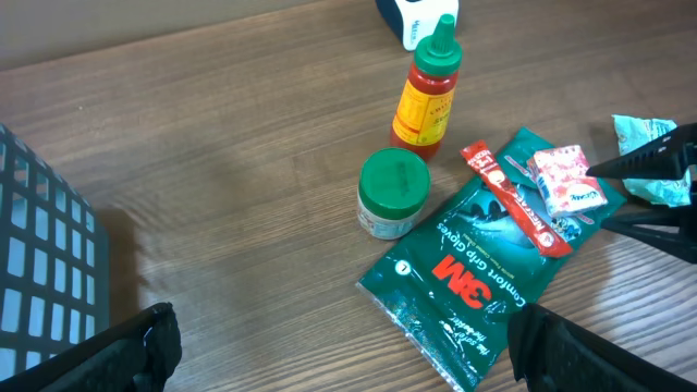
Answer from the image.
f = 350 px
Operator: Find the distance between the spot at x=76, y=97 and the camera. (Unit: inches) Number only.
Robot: 19
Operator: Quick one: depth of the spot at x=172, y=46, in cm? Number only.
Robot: 53
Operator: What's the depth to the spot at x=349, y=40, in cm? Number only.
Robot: 53
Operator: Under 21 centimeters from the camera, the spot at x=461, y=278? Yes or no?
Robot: no
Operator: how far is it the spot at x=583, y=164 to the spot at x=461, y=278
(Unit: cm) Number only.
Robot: 19
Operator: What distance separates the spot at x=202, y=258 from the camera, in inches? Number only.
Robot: 15
